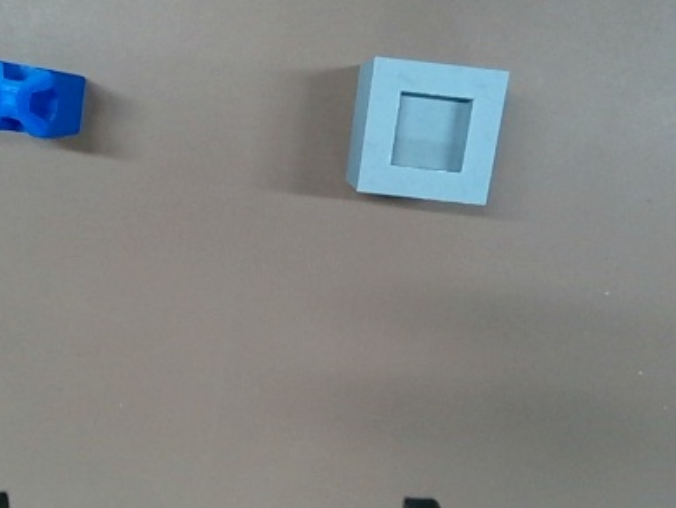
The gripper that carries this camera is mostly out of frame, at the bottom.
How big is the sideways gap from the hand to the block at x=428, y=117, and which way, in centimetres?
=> Relative to the jaws, the side-to-side position of the block at x=428, y=117 is 12 cm right.
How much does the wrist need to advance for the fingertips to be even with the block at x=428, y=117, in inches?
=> Projected onto the approach axis, the distance from the fingertips to the block at x=428, y=117 comes to 13 in.
